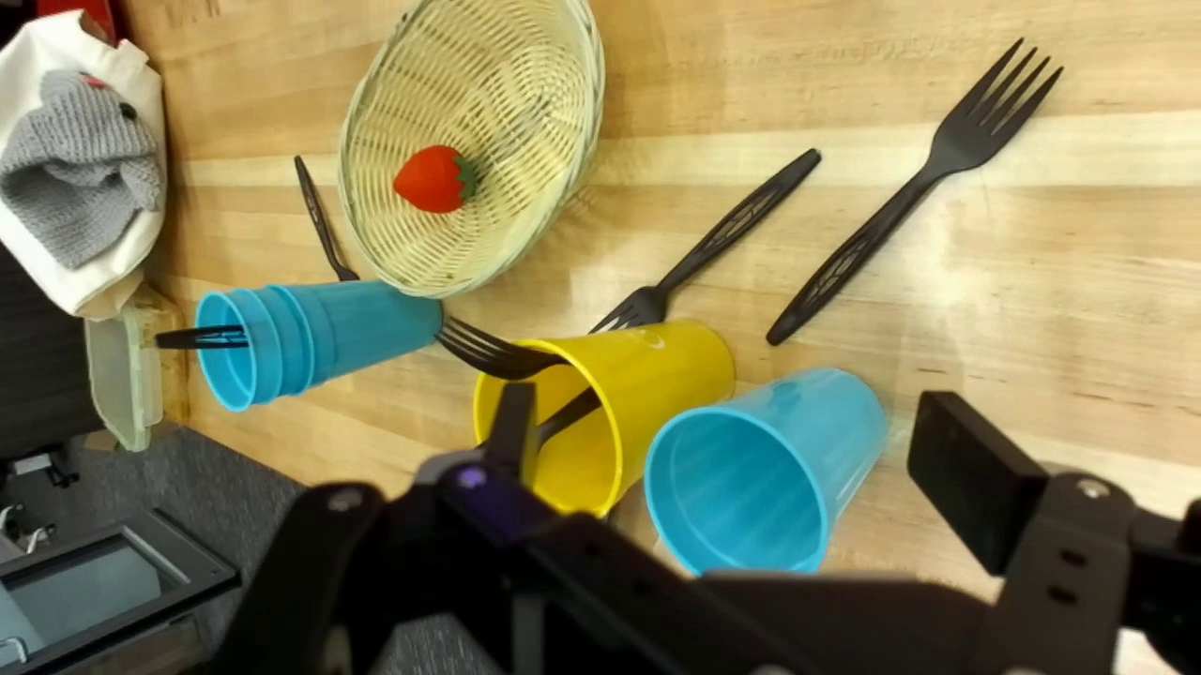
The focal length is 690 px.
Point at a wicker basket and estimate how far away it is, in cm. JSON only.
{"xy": [481, 85], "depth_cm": 45.2}
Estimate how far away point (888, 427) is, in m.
0.34
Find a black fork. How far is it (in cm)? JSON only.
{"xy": [981, 123], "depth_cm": 28.8}
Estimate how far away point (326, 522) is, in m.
0.10
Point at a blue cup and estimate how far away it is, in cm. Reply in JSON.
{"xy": [761, 460], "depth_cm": 33.9}
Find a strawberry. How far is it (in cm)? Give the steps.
Position in the image: (435, 179)
Edge pixels: (412, 205), (462, 156)
Apparent size = √((462 - 412)² + (205 - 156)²) = 70 px
Real size ≈ 4.6 cm
Depth = focal length × real size / apparent size = 690 × 4.6 / 70 = 45.3 cm
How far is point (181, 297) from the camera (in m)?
0.83
